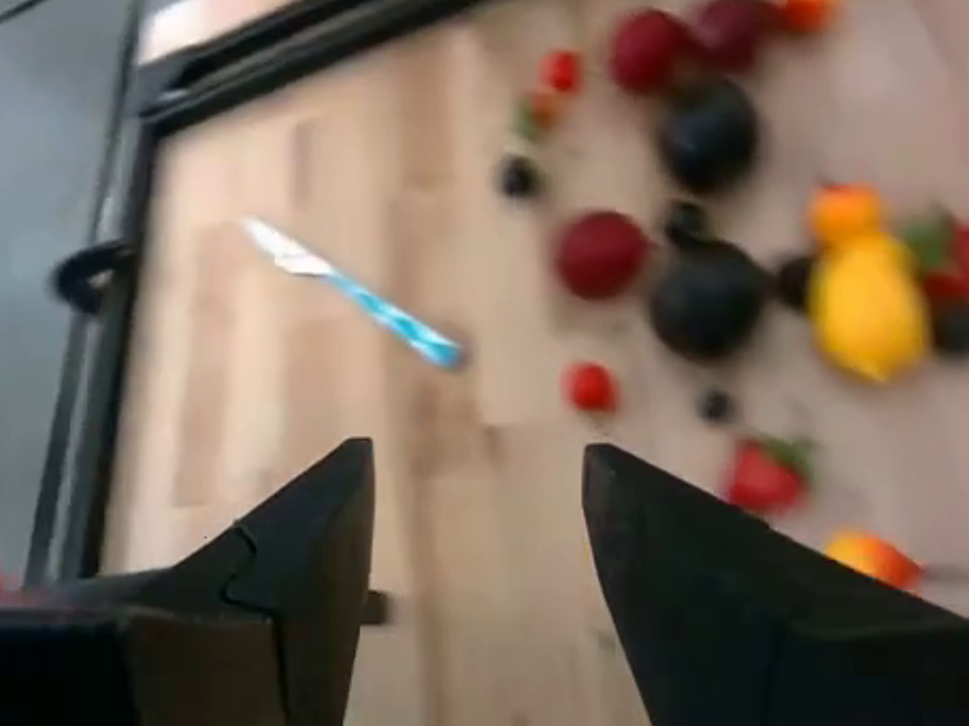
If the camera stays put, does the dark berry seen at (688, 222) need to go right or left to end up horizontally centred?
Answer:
left
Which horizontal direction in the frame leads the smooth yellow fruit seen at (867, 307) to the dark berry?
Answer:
left
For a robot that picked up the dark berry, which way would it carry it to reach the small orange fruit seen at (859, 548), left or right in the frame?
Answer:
right
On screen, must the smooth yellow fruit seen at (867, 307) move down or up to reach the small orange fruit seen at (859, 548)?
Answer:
down
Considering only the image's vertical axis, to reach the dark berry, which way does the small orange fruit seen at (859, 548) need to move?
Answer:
up
